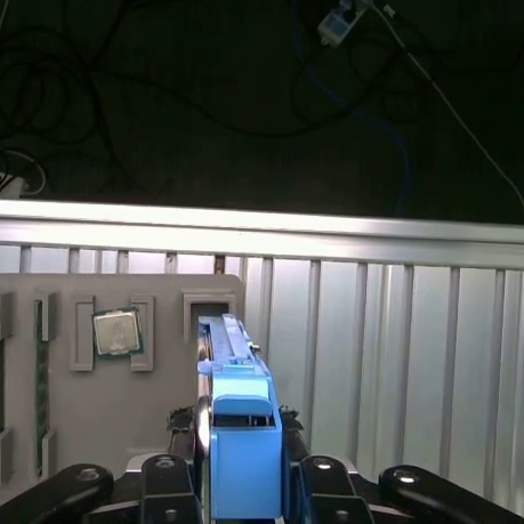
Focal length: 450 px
Query: Width of the processor chip greater than 7 cm? Answer yes or no.
Result: No.
Query: Estimate the camera's range to the processor chip. I need it in centimetres.
Result: 34.8
